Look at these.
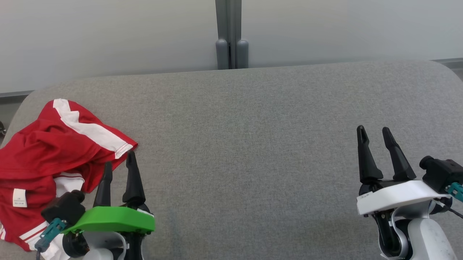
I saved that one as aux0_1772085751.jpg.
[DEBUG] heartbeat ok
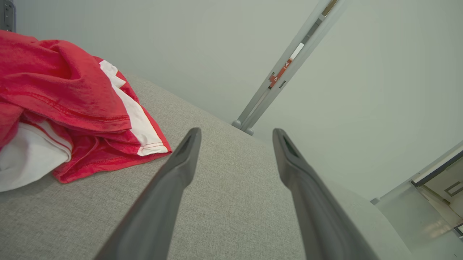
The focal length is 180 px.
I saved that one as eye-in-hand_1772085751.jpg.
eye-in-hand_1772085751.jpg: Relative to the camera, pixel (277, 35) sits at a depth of 0.632 meters.
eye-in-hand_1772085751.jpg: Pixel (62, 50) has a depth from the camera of 0.159 meters.
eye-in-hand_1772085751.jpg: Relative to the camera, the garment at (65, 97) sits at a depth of 0.158 meters.
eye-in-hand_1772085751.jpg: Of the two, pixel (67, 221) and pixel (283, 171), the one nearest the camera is pixel (283, 171).
